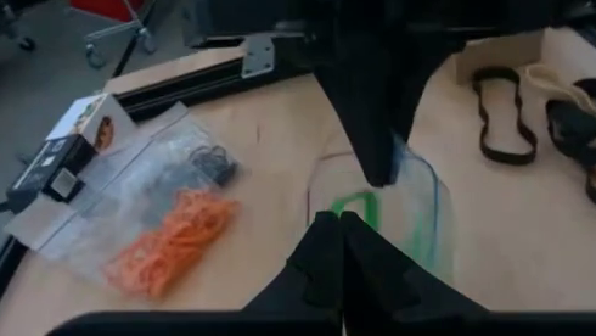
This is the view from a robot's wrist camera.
pixel x=23, y=54 observed depth: 361.6cm
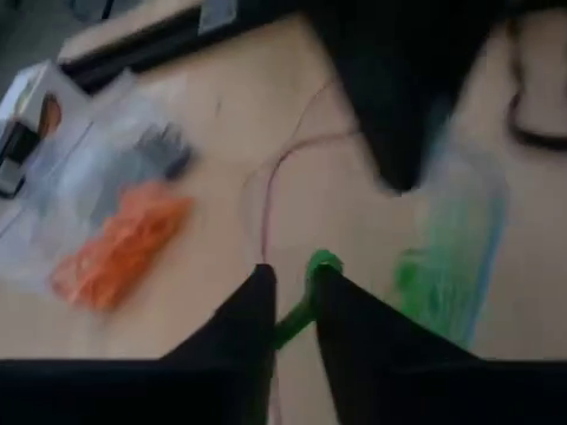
pixel x=18, y=308 observed depth: 36.9cm
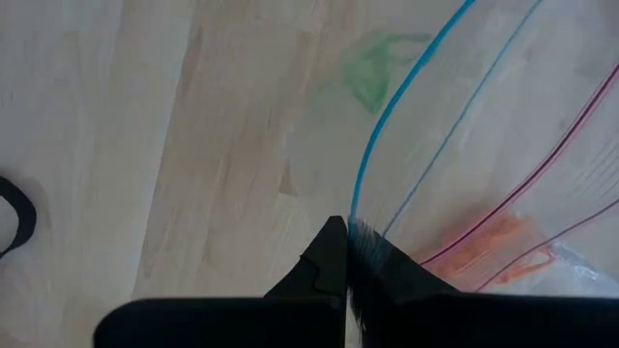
pixel x=266, y=58 observed depth: 22.1cm
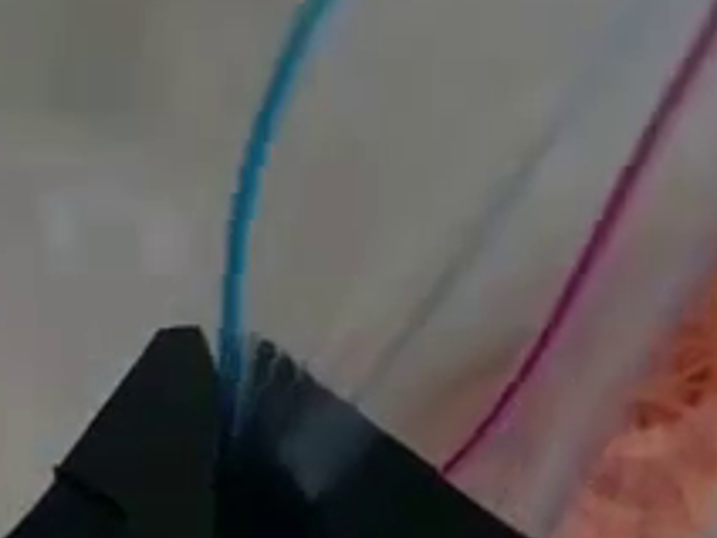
pixel x=444, y=76 observed depth: 25.6cm
